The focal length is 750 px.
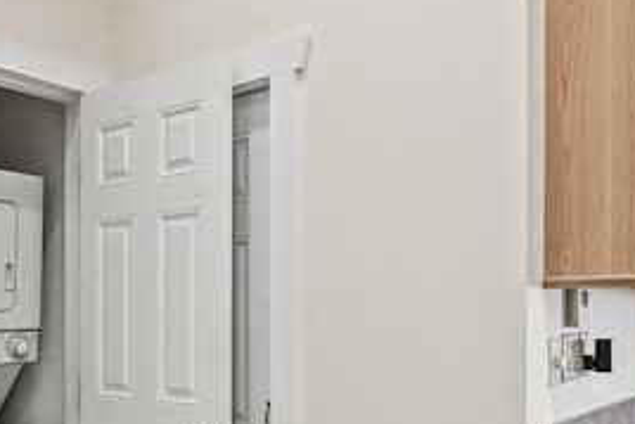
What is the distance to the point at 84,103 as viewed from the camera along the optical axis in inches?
106

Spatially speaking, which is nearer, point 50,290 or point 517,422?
point 517,422

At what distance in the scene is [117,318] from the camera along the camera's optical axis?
2.48 m

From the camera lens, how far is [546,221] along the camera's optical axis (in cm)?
184

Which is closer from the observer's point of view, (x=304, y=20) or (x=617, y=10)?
(x=617, y=10)

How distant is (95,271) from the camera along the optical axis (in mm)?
2567

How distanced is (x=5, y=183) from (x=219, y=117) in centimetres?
101

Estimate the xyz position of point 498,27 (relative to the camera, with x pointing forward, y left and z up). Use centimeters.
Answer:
(184, -42, 42)

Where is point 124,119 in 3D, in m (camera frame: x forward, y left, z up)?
(2.54, 0.65, 0.30)

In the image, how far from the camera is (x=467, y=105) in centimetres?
188

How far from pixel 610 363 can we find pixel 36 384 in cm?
214

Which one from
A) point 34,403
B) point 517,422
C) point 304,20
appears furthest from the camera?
point 34,403

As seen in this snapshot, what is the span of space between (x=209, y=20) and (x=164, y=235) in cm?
71

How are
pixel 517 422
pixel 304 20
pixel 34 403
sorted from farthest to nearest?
pixel 34 403, pixel 304 20, pixel 517 422

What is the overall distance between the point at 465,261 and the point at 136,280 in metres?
1.13

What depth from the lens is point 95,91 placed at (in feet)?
8.89

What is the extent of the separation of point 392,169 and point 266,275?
1.83 ft

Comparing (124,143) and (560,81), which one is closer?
(560,81)

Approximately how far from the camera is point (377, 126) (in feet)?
6.67

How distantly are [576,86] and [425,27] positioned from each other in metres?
0.40

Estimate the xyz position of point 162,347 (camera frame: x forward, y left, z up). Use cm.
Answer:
(233, 49, -43)

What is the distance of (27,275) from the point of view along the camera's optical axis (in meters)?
2.81

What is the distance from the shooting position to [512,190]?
178cm
